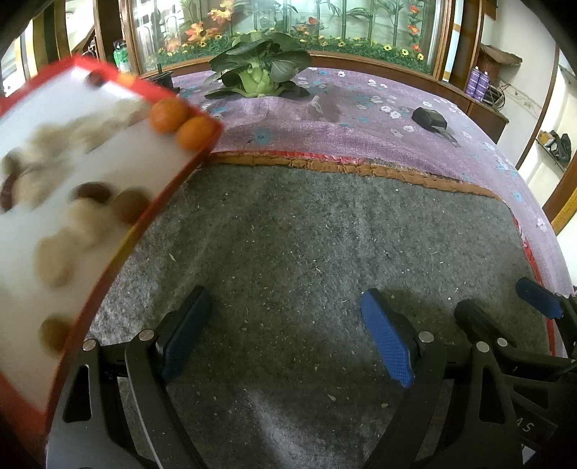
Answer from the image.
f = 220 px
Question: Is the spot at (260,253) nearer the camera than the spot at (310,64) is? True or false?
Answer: true

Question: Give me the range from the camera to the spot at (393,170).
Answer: ~17.7 cm

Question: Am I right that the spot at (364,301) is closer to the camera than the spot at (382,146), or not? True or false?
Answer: true

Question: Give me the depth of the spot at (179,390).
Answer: ~8.2 cm

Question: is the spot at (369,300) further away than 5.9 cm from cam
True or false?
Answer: true

